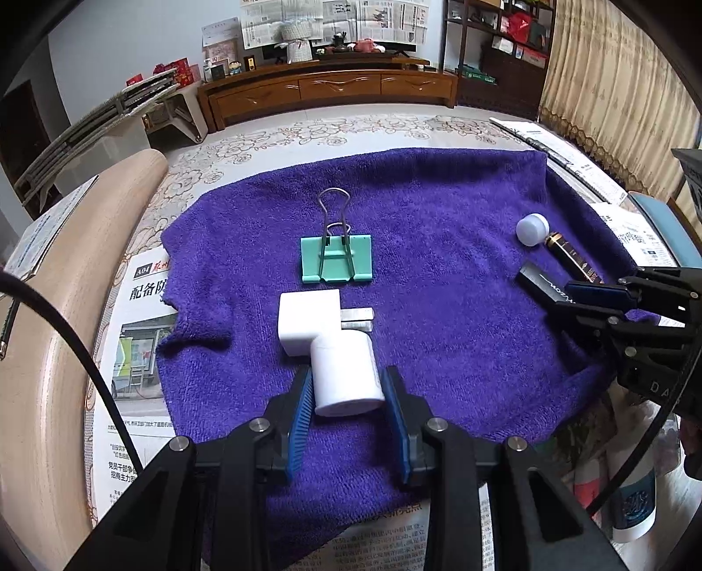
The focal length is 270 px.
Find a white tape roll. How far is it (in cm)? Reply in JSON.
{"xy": [345, 371], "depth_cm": 10.5}
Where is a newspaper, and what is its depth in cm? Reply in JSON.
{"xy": [142, 319], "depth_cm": 15.8}
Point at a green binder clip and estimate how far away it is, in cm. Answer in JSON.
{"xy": [330, 258], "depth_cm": 15.5}
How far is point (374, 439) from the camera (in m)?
0.113
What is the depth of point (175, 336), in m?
0.098
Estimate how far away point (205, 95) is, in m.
1.191
